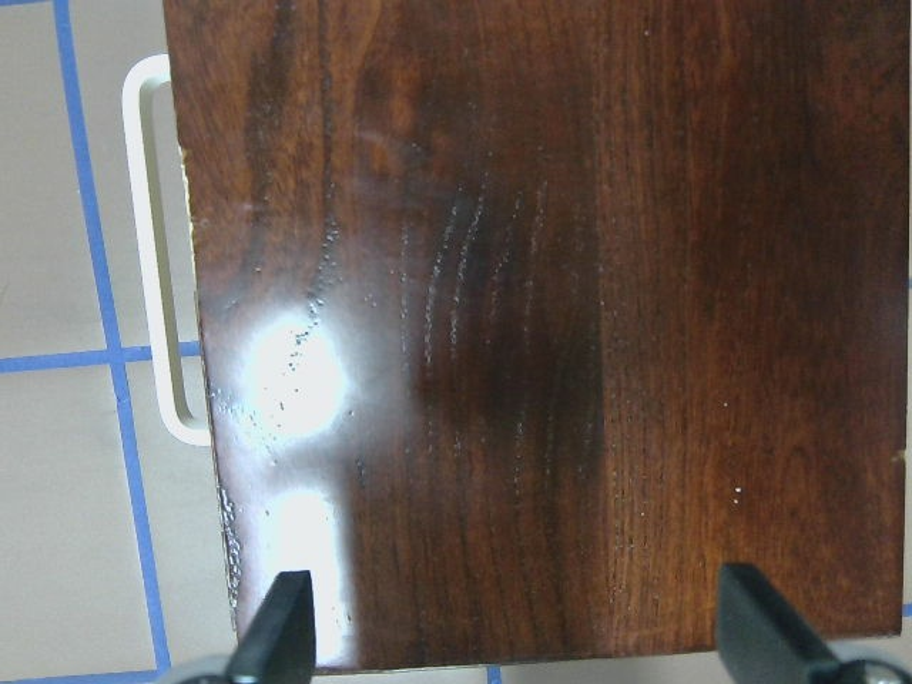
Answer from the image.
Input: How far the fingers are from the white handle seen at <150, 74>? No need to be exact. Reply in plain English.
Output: Measured from the fingertips, the white handle seen at <150, 74> is 25 centimetres away.
